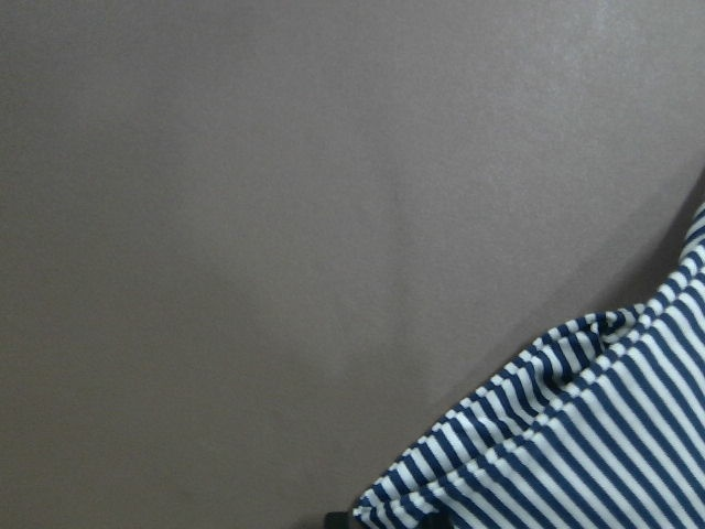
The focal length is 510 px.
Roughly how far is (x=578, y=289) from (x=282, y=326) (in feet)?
0.335

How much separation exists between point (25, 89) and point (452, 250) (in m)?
0.144

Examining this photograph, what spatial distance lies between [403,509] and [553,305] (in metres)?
0.083

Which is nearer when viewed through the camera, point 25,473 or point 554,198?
point 25,473

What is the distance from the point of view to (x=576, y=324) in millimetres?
166

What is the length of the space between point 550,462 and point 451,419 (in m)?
0.031

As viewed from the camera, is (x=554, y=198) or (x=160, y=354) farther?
(x=554, y=198)

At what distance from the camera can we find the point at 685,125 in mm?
189

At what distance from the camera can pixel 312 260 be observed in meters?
0.165

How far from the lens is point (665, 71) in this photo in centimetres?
19.0

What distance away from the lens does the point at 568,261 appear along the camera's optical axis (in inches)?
7.00

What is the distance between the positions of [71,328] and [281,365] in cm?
6.4

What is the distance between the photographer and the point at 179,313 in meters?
0.158

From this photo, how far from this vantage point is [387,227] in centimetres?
17.0

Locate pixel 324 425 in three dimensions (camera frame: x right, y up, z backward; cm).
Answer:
(-0.9, -5.0, -16.2)

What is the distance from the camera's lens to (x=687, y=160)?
18.8 cm

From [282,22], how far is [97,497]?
16.0cm

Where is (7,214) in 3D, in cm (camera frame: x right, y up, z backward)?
(-10.4, 1.6, -15.4)

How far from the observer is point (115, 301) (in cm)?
15.6

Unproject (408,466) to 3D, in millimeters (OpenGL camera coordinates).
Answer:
(17, -62, -159)

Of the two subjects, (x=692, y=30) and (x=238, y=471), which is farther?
(x=692, y=30)
